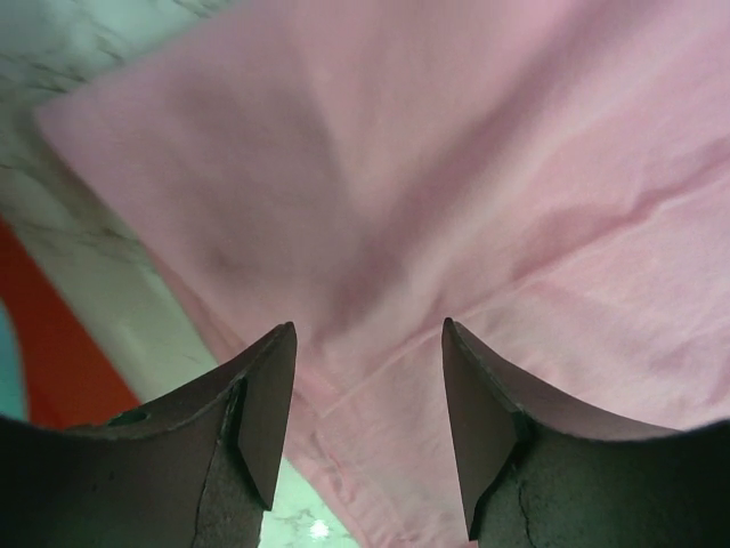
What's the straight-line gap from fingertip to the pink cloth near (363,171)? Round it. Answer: 0.06 meters
